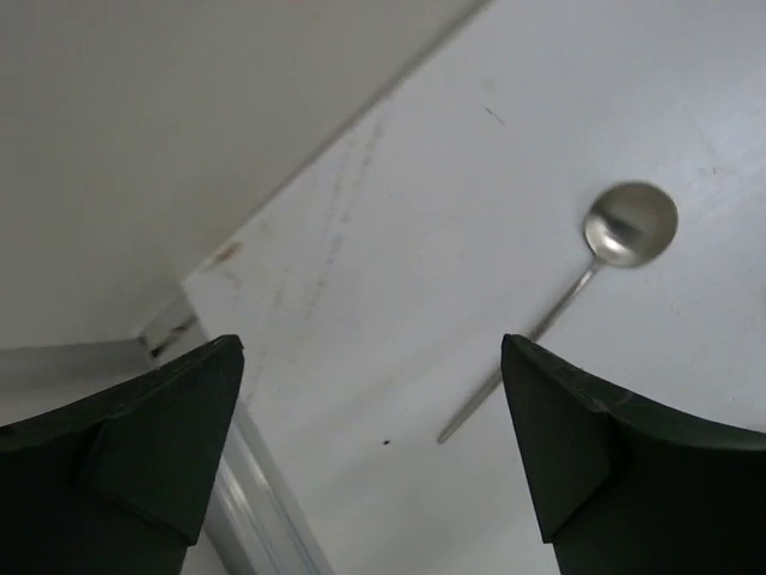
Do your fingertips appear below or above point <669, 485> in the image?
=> In the image, the fingertips are above point <669, 485>.
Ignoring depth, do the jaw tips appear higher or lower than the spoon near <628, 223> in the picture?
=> In the picture, the jaw tips appear lower than the spoon near <628, 223>.
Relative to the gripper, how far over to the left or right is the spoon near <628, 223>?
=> 156 mm to the right or so.
